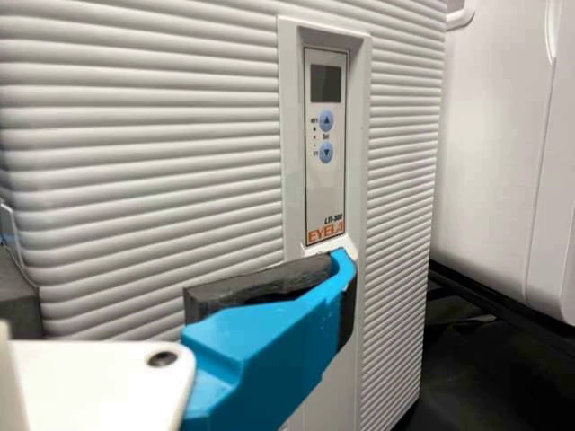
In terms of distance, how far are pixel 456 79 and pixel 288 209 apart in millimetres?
221

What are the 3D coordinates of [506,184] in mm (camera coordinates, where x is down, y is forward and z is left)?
(-22, 326, -178)

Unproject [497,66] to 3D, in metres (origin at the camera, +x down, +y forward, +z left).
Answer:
(-0.115, 0.320, -0.167)

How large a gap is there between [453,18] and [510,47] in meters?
0.06

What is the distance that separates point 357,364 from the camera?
30.6 centimetres

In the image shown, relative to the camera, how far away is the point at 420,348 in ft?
1.26

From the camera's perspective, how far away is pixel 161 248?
0.18m

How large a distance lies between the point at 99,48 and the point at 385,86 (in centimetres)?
18.7

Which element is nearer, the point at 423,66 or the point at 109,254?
the point at 109,254

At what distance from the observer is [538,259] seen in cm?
30.8

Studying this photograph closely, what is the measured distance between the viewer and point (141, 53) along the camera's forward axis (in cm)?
16.6

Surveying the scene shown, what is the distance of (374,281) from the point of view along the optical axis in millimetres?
305

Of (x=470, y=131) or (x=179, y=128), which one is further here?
(x=470, y=131)

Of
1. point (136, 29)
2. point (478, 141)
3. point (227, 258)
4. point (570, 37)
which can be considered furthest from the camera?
point (478, 141)

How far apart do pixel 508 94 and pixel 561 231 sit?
0.11 m

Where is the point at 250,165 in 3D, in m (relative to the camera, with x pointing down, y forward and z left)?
(-0.024, 0.211, 0.018)

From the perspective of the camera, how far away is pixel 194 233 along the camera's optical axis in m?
0.20

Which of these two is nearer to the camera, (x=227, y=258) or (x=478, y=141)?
(x=227, y=258)

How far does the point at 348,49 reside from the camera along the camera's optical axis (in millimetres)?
246

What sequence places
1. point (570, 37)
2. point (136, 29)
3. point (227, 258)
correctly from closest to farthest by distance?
point (136, 29) < point (227, 258) < point (570, 37)

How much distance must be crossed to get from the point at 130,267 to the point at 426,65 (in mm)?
254

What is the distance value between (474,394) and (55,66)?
0.46 metres

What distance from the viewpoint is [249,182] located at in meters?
0.21
